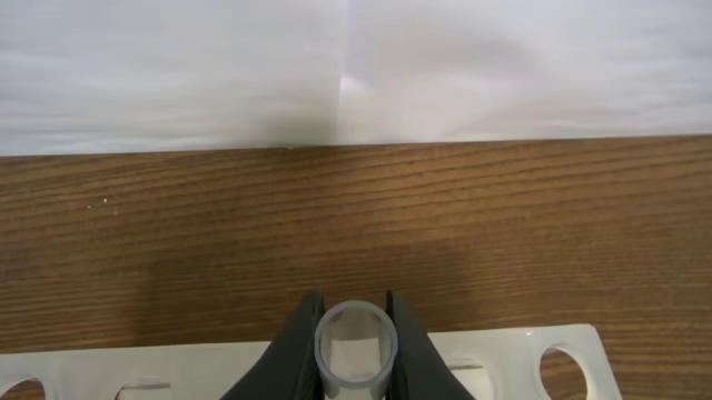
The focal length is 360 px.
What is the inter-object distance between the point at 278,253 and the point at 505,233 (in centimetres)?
14.3

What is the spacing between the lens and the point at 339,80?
211 millimetres

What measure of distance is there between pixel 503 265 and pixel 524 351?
0.050m

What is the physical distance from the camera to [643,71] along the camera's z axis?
0.740ft

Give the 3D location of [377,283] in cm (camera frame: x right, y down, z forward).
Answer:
(1.2, 4.6, 21.1)

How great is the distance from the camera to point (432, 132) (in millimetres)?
259

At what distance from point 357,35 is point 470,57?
0.066 m

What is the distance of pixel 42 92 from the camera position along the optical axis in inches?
7.87

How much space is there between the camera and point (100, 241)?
0.212 metres

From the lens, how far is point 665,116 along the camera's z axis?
0.872 feet

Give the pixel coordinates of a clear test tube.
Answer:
[356,353]

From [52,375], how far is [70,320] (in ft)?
0.085

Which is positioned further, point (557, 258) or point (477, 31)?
point (557, 258)

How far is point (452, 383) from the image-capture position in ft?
0.199

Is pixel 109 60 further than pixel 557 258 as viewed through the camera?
No

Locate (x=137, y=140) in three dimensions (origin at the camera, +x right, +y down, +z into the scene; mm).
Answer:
(-146, -42, 240)

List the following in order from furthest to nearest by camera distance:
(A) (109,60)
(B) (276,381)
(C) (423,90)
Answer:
(C) (423,90)
(A) (109,60)
(B) (276,381)

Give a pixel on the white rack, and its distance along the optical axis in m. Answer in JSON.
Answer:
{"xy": [506, 358], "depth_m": 0.193}

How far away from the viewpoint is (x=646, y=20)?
194 mm
